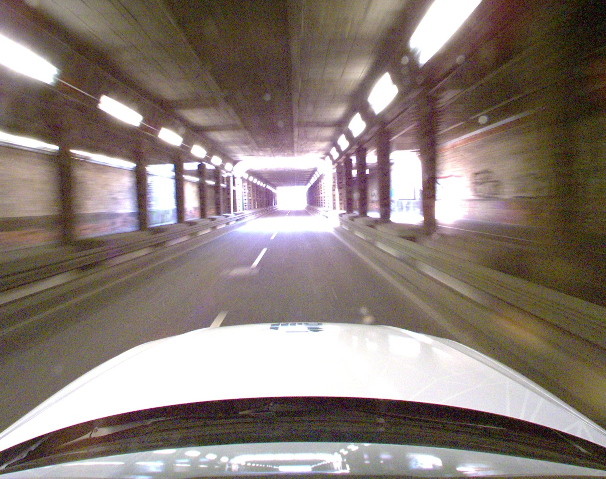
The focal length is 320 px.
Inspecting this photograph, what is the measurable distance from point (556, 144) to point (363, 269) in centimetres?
456

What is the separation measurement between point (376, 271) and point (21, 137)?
14.9 m

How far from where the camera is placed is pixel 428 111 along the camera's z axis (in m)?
6.53

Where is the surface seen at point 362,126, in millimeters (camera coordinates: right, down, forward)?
(2059, -3891, 10970)

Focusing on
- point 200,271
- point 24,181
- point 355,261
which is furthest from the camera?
point 24,181

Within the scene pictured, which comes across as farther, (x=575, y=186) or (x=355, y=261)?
(x=355, y=261)

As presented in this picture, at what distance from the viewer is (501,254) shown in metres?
4.37

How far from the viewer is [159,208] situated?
25532 mm

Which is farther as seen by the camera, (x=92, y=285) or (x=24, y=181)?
(x=24, y=181)

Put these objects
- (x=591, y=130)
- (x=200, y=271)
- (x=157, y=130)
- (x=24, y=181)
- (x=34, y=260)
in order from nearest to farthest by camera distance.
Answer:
(x=591, y=130) → (x=34, y=260) → (x=200, y=271) → (x=157, y=130) → (x=24, y=181)

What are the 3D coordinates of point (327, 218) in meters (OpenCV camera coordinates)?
(1.83, -1.69, 24.91)

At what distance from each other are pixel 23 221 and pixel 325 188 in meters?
23.7

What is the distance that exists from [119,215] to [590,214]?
21.6 metres

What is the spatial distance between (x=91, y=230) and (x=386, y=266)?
16.3 metres

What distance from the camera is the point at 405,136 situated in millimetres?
16800

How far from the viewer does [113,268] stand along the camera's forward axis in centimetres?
758

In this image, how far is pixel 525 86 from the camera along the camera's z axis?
3485mm

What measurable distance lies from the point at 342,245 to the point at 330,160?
1125cm

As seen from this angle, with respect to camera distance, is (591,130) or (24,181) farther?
(24,181)

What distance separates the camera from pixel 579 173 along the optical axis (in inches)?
133

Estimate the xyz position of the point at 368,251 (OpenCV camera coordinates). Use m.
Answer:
(1.75, 0.30, 8.85)

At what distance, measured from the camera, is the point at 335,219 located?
19443 millimetres

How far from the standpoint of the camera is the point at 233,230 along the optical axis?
20.3 m
